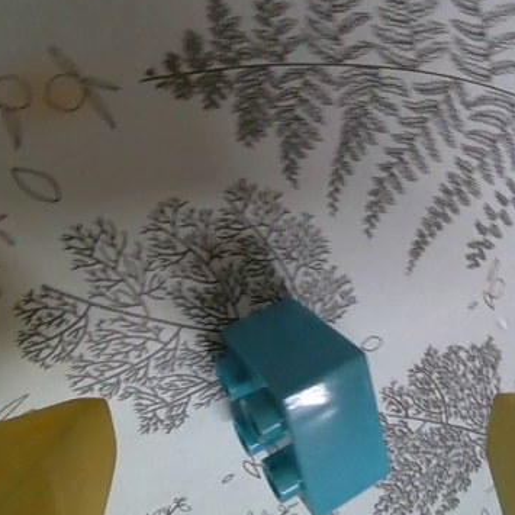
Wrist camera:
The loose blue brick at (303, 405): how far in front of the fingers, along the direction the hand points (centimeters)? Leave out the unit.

0.8

